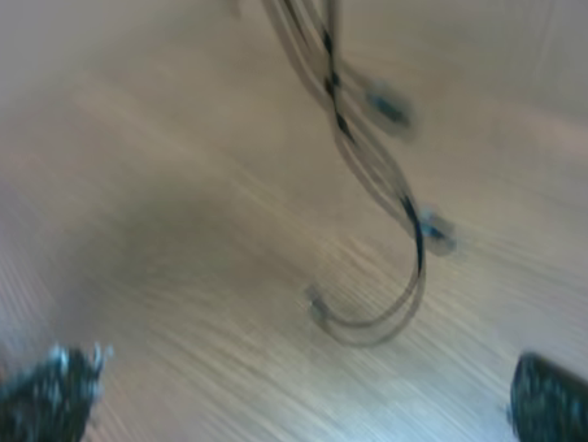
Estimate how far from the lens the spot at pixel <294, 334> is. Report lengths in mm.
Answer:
roughly 429 mm
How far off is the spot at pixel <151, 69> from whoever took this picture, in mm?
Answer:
roughly 858 mm
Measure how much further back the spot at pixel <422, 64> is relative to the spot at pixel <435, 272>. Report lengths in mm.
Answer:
roughly 272 mm
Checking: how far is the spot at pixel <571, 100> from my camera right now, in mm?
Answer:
roughly 579 mm
